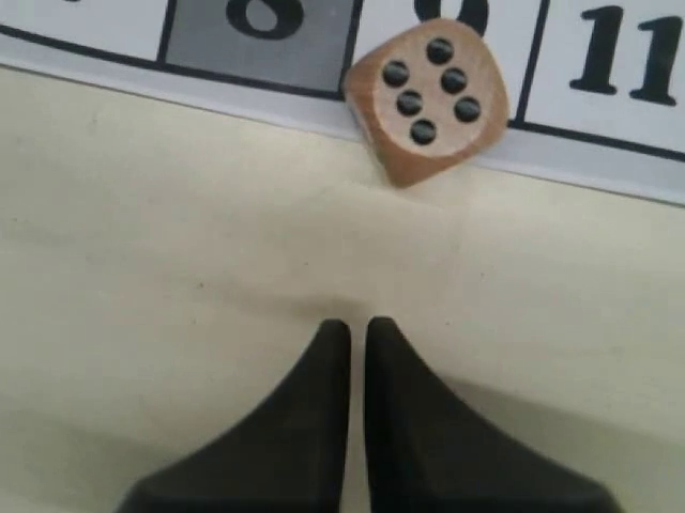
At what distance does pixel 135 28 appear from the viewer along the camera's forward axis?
5.04 inches

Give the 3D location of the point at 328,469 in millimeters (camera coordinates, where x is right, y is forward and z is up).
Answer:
(-1, 61, -27)

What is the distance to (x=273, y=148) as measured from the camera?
0.425 ft

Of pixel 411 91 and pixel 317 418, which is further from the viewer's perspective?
pixel 411 91

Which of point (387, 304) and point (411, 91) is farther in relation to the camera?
point (387, 304)

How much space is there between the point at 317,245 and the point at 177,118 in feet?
0.151

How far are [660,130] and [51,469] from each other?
17.2cm

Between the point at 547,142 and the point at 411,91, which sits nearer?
the point at 411,91

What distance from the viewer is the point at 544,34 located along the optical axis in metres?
0.129

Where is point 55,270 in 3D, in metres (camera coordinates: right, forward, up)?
(-0.070, 0.131, -0.009)

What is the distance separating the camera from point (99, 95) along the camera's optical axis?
12.9 cm

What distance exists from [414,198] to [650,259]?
0.197ft

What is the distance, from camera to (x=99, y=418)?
13.2cm

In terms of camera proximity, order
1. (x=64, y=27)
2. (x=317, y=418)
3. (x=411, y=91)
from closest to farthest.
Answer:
(x=317, y=418) < (x=411, y=91) < (x=64, y=27)

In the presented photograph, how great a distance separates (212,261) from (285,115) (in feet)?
0.132

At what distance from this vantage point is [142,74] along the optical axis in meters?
0.129

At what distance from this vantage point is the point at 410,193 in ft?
0.428

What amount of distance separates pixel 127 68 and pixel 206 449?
9.8 centimetres

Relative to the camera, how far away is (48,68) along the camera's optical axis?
12.8 cm

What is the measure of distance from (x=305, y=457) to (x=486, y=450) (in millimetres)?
22

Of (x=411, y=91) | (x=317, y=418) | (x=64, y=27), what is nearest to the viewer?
(x=317, y=418)

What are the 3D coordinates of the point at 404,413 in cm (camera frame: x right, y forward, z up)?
(0.9, 7.6, -2.6)

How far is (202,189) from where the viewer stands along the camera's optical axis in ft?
0.426
